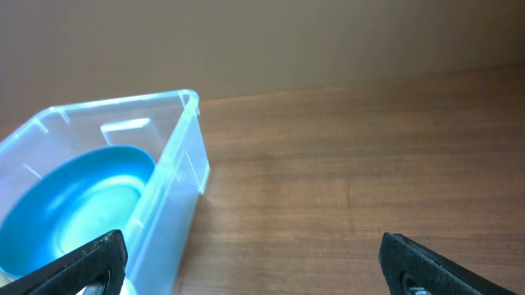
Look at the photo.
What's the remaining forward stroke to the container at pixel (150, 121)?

0.330 m

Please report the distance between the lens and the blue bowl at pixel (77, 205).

0.401 m

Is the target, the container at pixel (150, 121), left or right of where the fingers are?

Left

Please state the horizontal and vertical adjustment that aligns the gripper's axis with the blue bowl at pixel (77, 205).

0.279 m left, 0.177 m down

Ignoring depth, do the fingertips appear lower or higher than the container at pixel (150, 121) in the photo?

Lower

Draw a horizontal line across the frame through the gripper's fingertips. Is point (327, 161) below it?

No

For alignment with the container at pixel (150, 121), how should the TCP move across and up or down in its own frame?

0.178 m left, 0.069 m down

